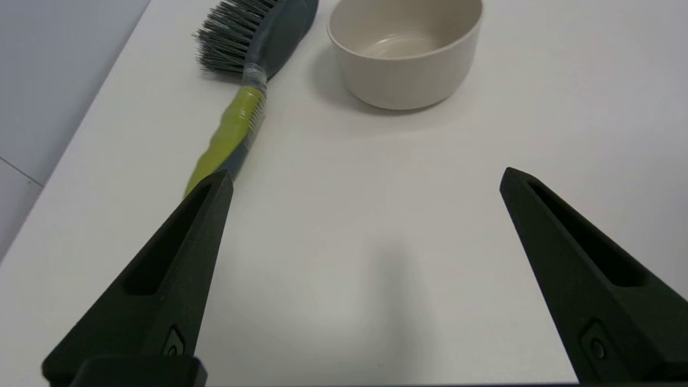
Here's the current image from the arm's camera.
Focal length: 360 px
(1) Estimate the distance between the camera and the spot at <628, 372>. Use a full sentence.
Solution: Seen from the camera, the spot at <628, 372> lies at a depth of 68 mm.
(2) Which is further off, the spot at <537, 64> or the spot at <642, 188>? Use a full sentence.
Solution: Between the spot at <537, 64> and the spot at <642, 188>, the greater distance from the camera belongs to the spot at <537, 64>.
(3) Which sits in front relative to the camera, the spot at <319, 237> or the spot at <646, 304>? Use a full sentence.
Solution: Between the spot at <319, 237> and the spot at <646, 304>, the lens is nearest to the spot at <646, 304>.
